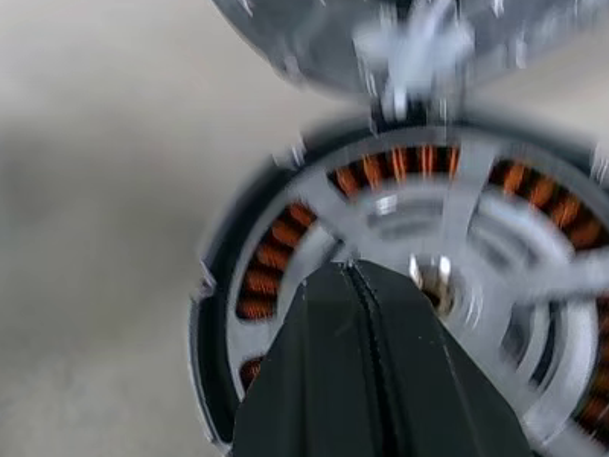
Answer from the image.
From this vantage point, how far off is the spot at pixel x=465, y=296?
A: 114 millimetres
B: 22 millimetres
C: 66 millimetres
D: 38 millimetres
A: 114 millimetres
how far away is the spot at pixel x=402, y=380 from the camera in this shot
A: 225 millimetres
B: 65 millimetres
C: 35 millimetres
D: 121 millimetres
B: 65 millimetres
Range to the spot at pixel x=417, y=422?
A: 15 millimetres
B: 61 millimetres
C: 123 millimetres
D: 30 millimetres
B: 61 millimetres
In this picture, how far from the camera is the spot at pixel x=443, y=227?
A: 332 millimetres
B: 120 millimetres
C: 72 millimetres
D: 200 millimetres
B: 120 millimetres
How far does the spot at pixel x=341, y=256 lie from the point of view of this shot?
A: 121 millimetres
B: 36 millimetres
C: 66 millimetres
A: 121 millimetres
Tell me how far into the scene the spot at pixel x=586, y=361 sits, measured from the camera.
A: 161 millimetres
B: 107 millimetres
B: 107 millimetres
